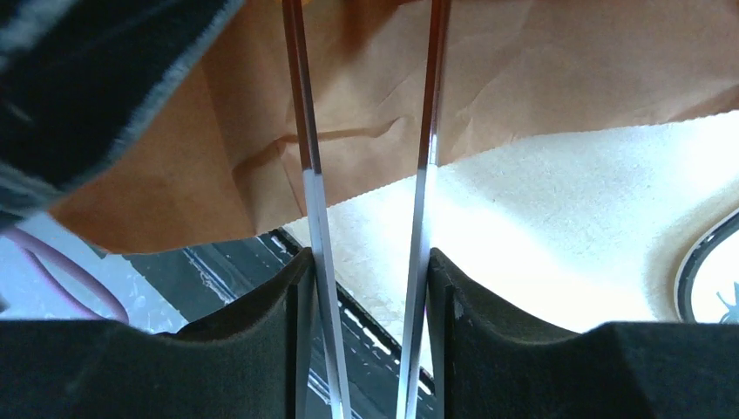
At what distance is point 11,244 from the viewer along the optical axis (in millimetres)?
317

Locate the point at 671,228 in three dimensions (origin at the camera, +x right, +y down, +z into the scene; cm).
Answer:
(15.8, 0.7, 19.9)

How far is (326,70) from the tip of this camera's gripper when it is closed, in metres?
0.10

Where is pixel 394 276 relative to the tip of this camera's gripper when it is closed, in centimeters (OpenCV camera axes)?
(1.3, 2.5, 9.8)

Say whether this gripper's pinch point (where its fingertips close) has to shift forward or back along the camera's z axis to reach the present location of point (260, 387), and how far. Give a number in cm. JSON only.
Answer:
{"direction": "back", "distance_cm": 8.0}

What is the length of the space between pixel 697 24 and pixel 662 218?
0.307ft

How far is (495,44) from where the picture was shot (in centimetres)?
17.9

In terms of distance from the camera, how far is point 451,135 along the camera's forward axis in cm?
20.3

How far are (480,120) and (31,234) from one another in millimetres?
366

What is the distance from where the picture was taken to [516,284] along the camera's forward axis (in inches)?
9.00

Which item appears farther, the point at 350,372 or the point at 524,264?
the point at 350,372

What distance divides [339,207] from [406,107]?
0.263ft

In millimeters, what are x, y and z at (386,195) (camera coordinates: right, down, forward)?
(6, -12, 233)

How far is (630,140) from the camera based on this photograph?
192mm

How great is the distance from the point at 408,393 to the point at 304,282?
8.4 centimetres

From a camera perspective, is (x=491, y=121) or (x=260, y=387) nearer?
(x=260, y=387)

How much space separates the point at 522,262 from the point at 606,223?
1.95 inches

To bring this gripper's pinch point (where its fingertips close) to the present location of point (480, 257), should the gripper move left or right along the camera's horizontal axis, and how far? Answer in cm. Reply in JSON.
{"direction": "right", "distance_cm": 6.5}

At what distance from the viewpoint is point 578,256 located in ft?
0.70

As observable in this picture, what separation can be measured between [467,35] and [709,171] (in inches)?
5.54

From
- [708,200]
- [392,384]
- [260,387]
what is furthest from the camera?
[392,384]

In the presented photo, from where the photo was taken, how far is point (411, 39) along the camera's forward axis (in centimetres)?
18.1

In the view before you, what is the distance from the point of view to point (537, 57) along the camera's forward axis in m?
0.18

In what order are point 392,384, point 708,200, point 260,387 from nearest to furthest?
point 260,387 → point 708,200 → point 392,384

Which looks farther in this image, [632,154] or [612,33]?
[632,154]

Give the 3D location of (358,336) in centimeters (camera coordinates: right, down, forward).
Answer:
(-1.2, 8.6, 26.4)

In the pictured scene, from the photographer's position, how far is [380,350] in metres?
0.26
